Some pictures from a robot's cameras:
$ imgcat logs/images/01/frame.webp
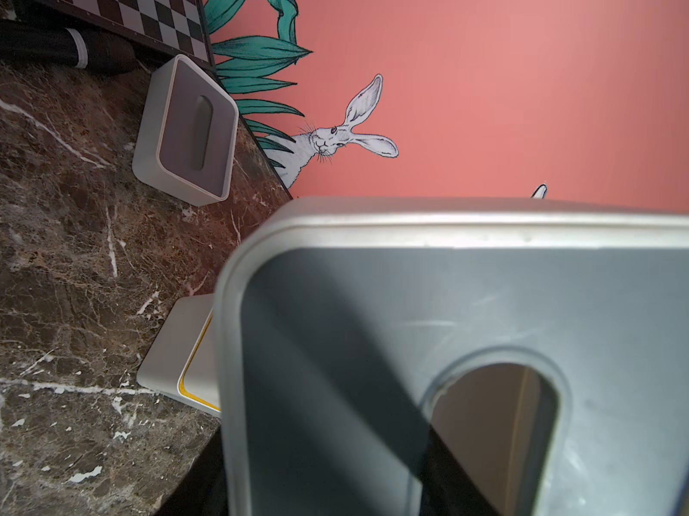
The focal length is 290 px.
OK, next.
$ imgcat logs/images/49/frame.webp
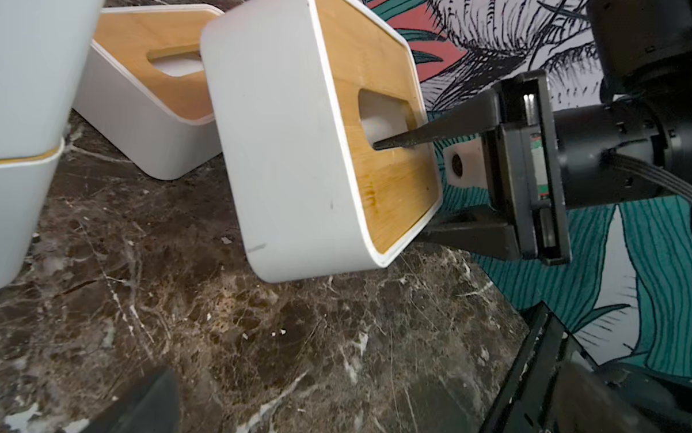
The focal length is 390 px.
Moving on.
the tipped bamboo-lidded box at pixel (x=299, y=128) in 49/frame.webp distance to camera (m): 0.15
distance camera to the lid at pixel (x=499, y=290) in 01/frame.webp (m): 0.07
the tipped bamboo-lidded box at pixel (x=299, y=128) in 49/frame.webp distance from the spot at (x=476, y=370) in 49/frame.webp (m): 0.33
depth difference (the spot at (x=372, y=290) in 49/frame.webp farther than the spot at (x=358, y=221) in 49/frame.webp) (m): 0.22
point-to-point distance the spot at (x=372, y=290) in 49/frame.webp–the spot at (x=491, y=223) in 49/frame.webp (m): 0.18
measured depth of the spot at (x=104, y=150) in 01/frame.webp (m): 0.35
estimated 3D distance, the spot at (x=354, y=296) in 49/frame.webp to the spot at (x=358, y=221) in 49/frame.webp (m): 0.21
